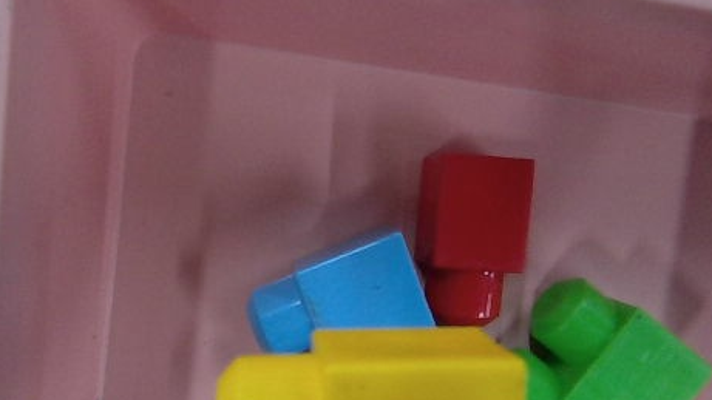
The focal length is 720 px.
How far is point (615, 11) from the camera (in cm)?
16.9
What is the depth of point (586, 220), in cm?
27.7
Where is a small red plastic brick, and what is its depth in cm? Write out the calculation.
Pixel: (474, 201)
Opposite edges: (417, 234), (525, 244)
Span in the image = √((525 − 417)² + (244 − 234)²) = 108 px
Physical span ≈ 3.8 cm
Depth = focal length × physical span / span in the image = 720 × 3.8 / 108 = 25.3 cm
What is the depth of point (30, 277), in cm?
18.5
